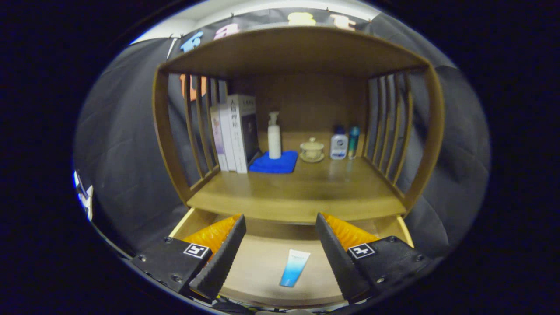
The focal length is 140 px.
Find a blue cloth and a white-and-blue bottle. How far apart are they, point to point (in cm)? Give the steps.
Blue cloth: at (275, 162), depth ~ 45.5 cm
White-and-blue bottle: at (338, 143), depth ~ 47.4 cm
Gap across the image ~ 23.5 cm
Depth gap = 47.4 - 45.5 = 1.9 cm
Distance = sqrt(gap across the image**2 + depth gap**2) = sqrt(23.5**2 + 1.9**2) = 23.6 cm
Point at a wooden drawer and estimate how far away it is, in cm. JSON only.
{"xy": [262, 262], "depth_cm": 23.4}
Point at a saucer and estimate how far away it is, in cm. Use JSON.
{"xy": [312, 159], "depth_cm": 47.1}
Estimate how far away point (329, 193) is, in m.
0.311
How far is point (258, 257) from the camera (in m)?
0.247
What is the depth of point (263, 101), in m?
0.471
